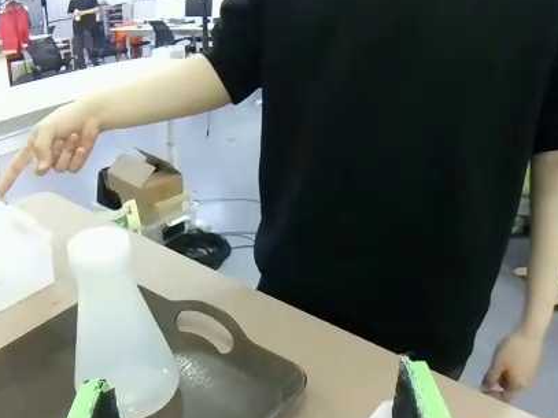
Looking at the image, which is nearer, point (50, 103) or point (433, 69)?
point (433, 69)

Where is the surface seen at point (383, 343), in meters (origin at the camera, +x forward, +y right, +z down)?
(0.596, 0.132, 0.165)

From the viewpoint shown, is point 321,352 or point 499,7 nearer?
point 499,7

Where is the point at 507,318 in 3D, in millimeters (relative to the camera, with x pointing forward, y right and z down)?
(1757, 894, 402)

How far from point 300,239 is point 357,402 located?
0.676 ft

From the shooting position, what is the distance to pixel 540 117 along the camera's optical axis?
457 millimetres

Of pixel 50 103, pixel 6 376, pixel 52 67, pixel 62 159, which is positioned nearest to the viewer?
pixel 6 376

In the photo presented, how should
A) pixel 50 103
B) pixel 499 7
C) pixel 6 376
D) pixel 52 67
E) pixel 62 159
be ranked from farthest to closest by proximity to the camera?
pixel 52 67
pixel 50 103
pixel 62 159
pixel 6 376
pixel 499 7

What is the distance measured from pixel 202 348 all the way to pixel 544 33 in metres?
0.471

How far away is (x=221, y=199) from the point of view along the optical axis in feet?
9.692

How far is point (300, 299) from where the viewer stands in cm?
62.9

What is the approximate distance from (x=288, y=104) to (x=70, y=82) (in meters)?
1.851

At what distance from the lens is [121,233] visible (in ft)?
1.277

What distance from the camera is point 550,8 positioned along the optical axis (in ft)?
1.252

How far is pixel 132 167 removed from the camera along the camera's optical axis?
8.065 ft

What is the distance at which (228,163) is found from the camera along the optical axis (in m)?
3.518

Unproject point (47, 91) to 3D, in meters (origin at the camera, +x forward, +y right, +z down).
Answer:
(1.925, -0.972, -0.525)

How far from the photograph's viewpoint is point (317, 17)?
0.474m

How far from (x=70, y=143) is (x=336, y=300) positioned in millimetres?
370

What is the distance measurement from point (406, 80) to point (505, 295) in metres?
1.723

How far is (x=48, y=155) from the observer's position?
0.533 metres

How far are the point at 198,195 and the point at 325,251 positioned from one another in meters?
2.488

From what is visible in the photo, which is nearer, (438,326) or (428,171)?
(428,171)
